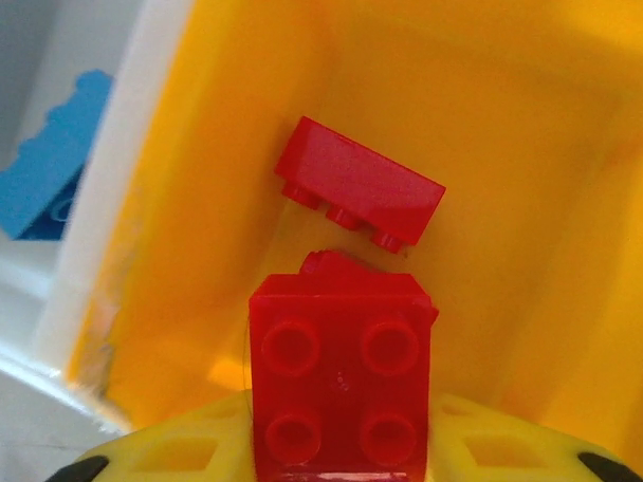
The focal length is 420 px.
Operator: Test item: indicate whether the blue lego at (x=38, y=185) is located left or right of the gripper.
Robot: left
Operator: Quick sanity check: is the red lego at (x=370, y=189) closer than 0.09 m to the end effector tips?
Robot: yes
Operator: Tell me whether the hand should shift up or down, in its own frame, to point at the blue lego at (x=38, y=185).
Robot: up
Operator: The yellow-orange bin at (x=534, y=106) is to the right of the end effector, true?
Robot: yes
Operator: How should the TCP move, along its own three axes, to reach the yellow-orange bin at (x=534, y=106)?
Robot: right 0.068 m, then up 0.056 m, then forward 0.085 m
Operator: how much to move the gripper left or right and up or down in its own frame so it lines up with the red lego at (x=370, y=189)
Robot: right 0.009 m, then up 0.036 m
